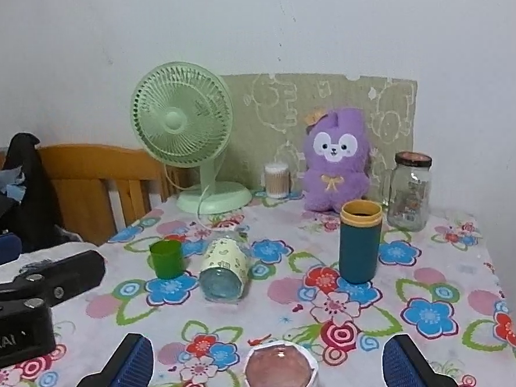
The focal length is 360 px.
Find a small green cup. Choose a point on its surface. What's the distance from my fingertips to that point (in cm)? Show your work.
Where the fingertips would meet: pixel (270, 344), depth ≈ 12.9 cm
Small green cup: pixel (168, 251), depth ≈ 56.5 cm
Ahead = object depth - fingertip depth = 56.5 - 12.9 = 43.6 cm
Right of the fingertips ≈ -16.2 cm
Down from the fingertips ≈ -2.7 cm
Straight-line distance = sqrt(ahead^2 + right^2 + down^2) = sqrt(43.6^2 + (-16.2)^2 + (-2.7)^2) = 46.6 cm
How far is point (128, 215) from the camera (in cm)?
103.5
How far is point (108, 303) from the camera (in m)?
0.492
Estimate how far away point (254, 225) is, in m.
0.709
